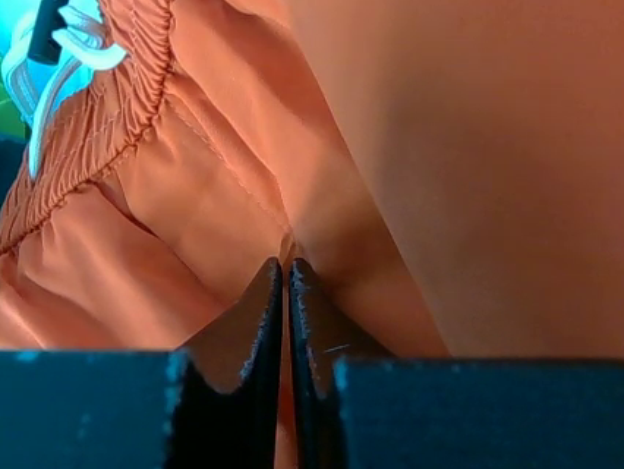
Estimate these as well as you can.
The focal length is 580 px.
Q1. Compare the spot at pixel x=381, y=282 with the spot at pixel x=110, y=264: which one is closer to the camera? Answer in JSON.
A1. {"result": "spot at pixel x=381, y=282"}

Q2. The spot at pixel x=418, y=402 and the spot at pixel x=290, y=90: which one is nearer to the camera? Answer in JSON.
A2. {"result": "spot at pixel x=418, y=402"}

Q3. depth of the spot at pixel x=235, y=57
(in cm) Answer in JSON.
A3. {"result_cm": 15.0}

Q4. Can you estimate how far the spot at pixel x=381, y=282 is from the spot at pixel x=290, y=90? (in cm) Answer in JSON.
A4. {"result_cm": 5.4}

Q5. In this picture, how far from the camera is the spot at pixel x=188, y=128? (in cm) Answer in JSON.
A5. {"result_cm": 17.2}

Q6. Distance, the spot at pixel x=40, y=186 to the spot at pixel x=418, y=402? (in cm) Answer in JSON.
A6. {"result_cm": 19.4}

Q7. Straight-line distance, the spot at pixel x=188, y=128 to the spot at pixel x=235, y=57? (in cm) Answer in JSON.
A7. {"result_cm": 3.2}

